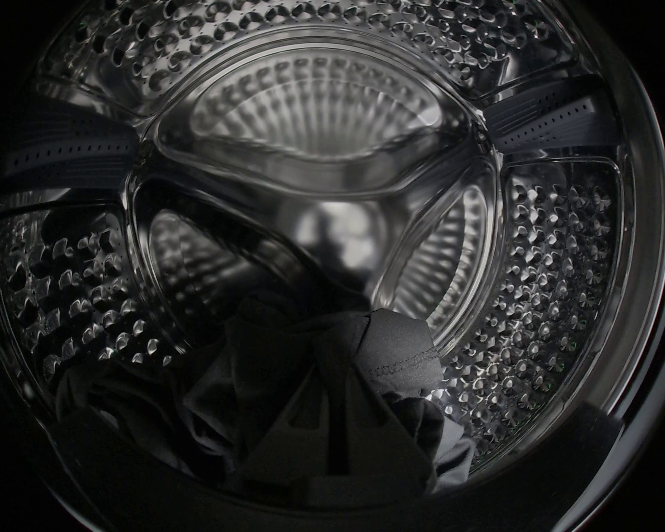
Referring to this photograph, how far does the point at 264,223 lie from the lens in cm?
15.1

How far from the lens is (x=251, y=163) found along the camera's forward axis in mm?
141

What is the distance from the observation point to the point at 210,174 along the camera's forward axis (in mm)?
139

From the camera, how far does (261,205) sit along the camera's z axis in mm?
150

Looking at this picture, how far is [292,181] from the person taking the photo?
0.477 feet

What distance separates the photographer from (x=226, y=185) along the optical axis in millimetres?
144

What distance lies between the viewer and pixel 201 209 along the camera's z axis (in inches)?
6.04
